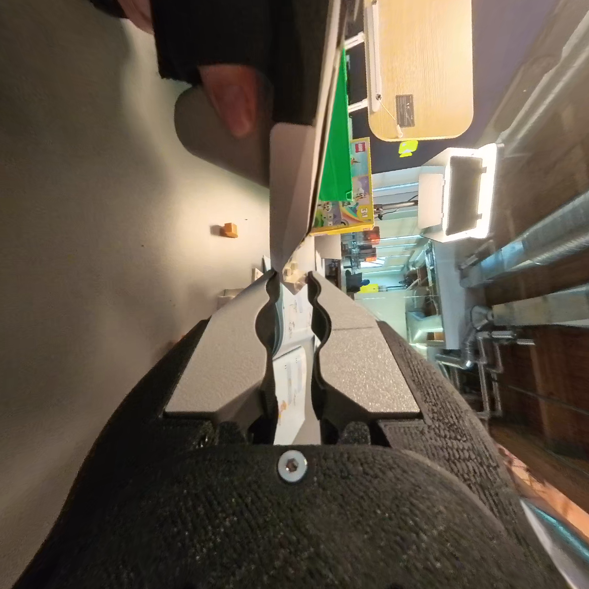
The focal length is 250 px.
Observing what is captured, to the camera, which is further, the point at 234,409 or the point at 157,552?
the point at 234,409

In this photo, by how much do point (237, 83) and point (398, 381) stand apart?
0.109 meters

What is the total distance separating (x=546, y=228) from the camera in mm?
2508

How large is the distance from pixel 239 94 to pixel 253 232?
0.179 metres

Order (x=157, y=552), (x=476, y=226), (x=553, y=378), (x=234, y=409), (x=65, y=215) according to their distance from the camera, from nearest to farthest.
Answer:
(x=157, y=552) < (x=234, y=409) < (x=65, y=215) < (x=476, y=226) < (x=553, y=378)

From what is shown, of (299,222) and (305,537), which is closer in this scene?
(305,537)

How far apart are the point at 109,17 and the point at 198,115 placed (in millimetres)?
78

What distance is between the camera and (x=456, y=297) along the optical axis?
4.738m

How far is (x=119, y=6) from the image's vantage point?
0.105 metres

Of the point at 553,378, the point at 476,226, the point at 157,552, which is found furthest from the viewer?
the point at 553,378

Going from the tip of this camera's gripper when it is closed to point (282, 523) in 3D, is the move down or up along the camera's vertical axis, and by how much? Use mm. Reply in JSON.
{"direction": "down", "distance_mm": 53}

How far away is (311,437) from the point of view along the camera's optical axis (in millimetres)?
479

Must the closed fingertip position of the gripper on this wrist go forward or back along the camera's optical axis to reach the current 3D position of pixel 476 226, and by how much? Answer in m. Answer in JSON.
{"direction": "forward", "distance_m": 0.446}

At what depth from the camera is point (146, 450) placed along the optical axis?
0.056 metres

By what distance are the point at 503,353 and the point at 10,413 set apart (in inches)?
215.92

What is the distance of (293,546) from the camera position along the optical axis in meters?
0.040

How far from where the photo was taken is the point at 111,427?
6.1cm

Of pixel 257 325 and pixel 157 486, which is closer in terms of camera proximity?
pixel 157 486

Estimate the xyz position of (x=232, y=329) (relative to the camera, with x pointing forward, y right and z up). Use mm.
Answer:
(91, -23, -13)

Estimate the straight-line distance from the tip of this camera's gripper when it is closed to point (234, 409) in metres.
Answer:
0.099

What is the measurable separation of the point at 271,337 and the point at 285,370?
7.2cm

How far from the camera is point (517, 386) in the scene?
3.916m

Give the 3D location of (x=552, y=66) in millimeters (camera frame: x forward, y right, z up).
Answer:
(1296, 1352, 1198)

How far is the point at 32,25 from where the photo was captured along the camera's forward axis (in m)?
0.086

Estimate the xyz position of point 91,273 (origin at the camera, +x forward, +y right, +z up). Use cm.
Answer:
(10.1, -8.3, 0.9)

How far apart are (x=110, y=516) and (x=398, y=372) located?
2.85 inches

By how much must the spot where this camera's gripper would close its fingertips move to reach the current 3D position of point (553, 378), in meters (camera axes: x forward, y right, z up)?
(3.065, 3.378, -1.110)
